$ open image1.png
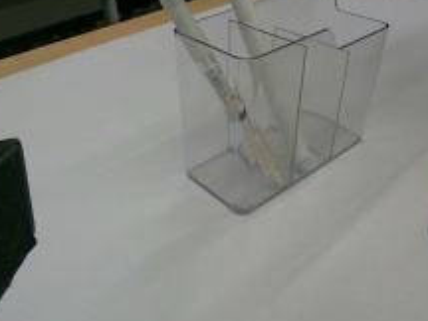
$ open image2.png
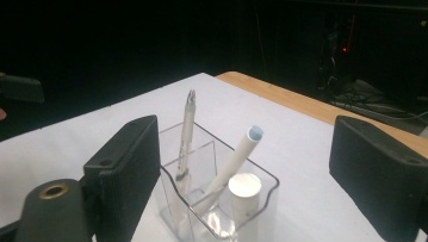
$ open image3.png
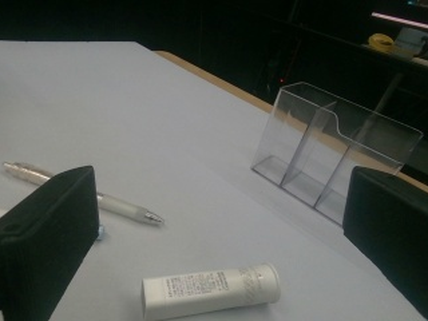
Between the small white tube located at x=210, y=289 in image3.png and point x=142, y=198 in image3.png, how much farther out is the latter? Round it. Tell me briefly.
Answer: Close to 0.08 meters.
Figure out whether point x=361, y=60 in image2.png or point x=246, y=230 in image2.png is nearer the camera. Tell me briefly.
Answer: Point x=246, y=230 in image2.png is closer.
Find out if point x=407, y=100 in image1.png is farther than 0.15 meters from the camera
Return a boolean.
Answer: true
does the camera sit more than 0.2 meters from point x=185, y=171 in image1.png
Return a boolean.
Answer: true
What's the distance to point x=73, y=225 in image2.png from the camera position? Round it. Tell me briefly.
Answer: The camera is 0.05 meters from point x=73, y=225 in image2.png.
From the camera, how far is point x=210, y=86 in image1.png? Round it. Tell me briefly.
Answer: Its depth is about 0.24 meters.
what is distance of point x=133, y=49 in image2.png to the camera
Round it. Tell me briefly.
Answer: It's about 0.79 meters away.
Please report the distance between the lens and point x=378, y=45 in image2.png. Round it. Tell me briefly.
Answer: Depth: 1.66 meters.
